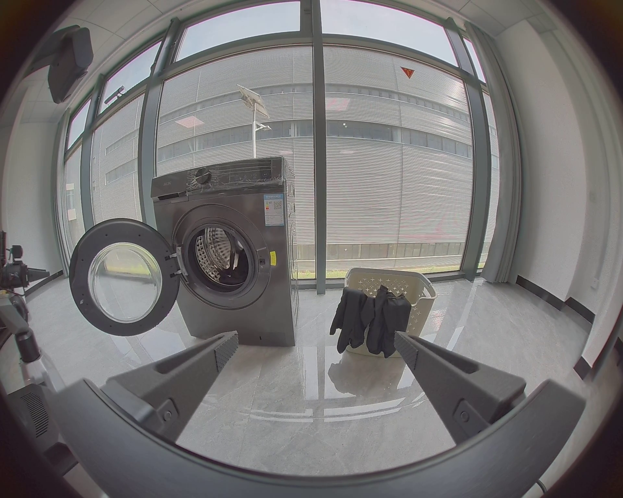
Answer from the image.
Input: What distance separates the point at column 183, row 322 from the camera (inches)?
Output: 33.3 inches
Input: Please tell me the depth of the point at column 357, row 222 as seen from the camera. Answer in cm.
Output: 120.4 centimetres
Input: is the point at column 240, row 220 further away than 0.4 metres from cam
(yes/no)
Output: yes
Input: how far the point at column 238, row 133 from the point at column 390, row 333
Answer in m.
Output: 1.482 metres
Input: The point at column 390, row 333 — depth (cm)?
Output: 54.9 centimetres
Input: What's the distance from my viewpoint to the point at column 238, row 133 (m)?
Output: 1.011 metres
